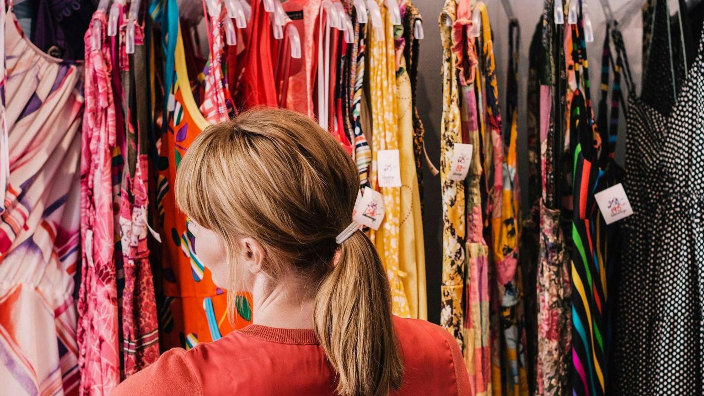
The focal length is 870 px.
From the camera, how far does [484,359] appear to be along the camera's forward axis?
1696 mm

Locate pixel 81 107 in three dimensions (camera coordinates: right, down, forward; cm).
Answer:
(-54, -18, 174)

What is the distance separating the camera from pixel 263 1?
1.73m

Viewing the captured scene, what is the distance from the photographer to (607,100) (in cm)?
210

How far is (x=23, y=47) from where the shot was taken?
1.66 m

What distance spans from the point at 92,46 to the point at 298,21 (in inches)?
16.4

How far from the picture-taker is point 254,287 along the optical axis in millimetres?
1084

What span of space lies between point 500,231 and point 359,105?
0.39 m

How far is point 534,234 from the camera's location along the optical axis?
6.16ft

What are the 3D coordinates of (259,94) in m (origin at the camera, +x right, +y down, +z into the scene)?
(-0.19, -0.21, 1.76)

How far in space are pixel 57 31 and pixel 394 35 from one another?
0.68 m

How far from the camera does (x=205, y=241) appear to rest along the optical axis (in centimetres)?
107

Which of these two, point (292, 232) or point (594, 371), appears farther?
point (594, 371)

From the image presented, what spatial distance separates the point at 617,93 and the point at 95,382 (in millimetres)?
1272

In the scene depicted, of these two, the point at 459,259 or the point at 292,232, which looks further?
the point at 459,259

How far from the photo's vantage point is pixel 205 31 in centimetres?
190

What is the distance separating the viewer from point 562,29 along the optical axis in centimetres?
175

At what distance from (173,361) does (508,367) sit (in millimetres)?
988

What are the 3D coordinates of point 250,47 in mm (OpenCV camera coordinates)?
(-204, -301, 1762)

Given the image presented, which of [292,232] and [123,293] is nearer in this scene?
[292,232]

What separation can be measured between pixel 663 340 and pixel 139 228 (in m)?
1.02
